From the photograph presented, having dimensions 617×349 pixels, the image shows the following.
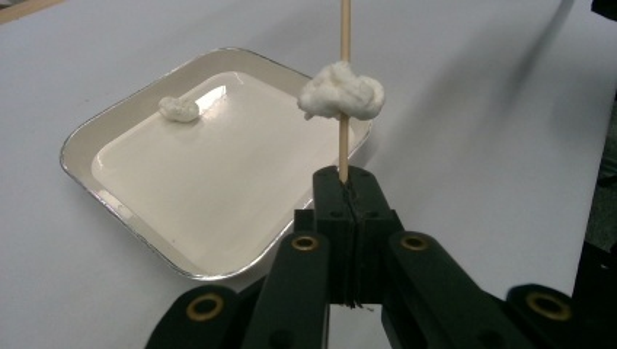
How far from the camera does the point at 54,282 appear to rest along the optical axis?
156mm

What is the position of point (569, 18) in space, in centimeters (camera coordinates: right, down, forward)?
(26.4, -15.9, 31.8)

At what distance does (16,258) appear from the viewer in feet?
0.537

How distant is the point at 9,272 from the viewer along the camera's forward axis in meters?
0.159

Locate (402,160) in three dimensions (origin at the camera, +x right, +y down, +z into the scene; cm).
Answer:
(6.0, -0.9, 20.4)

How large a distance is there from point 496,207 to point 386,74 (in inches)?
5.39

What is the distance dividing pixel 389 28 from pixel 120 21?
27.2 centimetres

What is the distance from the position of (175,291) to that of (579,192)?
23.5 centimetres

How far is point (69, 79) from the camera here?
258mm

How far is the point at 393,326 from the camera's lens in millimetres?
71

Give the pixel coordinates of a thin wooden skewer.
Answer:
(344, 137)

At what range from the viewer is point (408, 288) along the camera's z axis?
61mm

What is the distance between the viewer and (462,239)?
0.170 metres

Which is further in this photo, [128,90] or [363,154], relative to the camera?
[128,90]

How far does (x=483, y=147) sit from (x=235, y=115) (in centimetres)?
17.3

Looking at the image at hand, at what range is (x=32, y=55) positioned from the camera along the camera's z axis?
0.914 feet

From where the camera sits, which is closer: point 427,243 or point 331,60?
point 427,243

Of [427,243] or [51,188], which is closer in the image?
[427,243]
